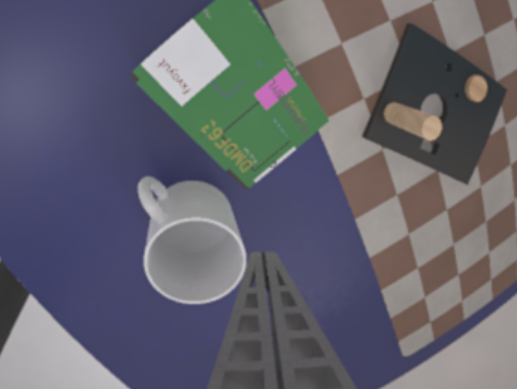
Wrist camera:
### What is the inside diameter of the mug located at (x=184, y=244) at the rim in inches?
2.9

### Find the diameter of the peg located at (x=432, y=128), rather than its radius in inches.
0.8

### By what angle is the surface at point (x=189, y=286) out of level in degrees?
89

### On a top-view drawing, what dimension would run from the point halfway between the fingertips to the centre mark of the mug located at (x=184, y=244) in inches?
3.1

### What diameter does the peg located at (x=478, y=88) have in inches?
1.1

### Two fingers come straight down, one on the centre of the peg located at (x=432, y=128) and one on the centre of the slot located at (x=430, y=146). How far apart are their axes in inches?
2.4

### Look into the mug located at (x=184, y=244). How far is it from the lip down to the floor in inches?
3.0

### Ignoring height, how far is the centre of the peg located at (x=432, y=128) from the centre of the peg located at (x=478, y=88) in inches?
4.3

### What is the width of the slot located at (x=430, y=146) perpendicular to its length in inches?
0.5

